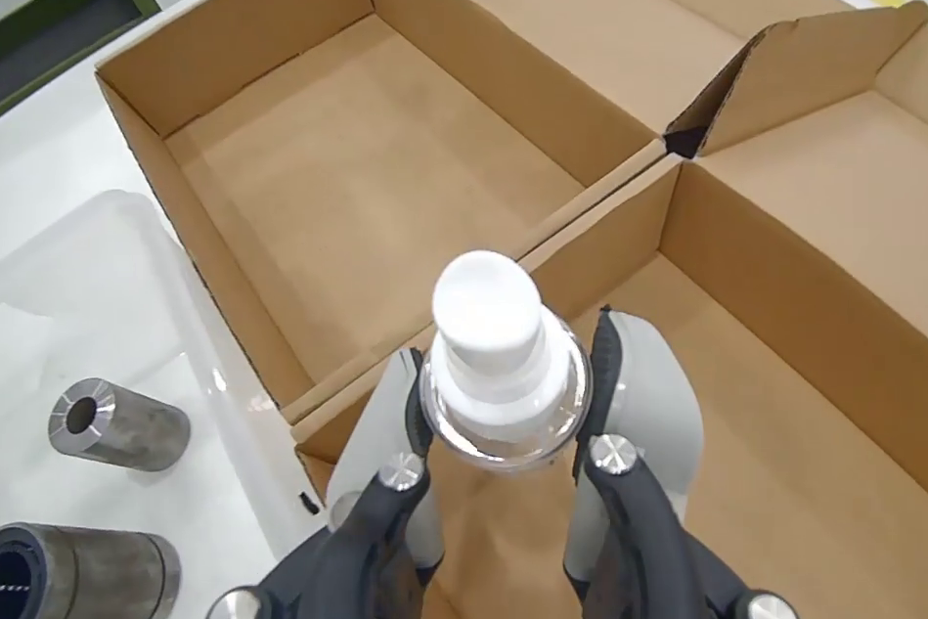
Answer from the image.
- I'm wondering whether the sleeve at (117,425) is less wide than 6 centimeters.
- yes
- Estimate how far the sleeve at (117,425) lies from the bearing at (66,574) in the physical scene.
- 6.9 centimeters
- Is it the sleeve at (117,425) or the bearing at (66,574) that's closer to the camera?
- the bearing
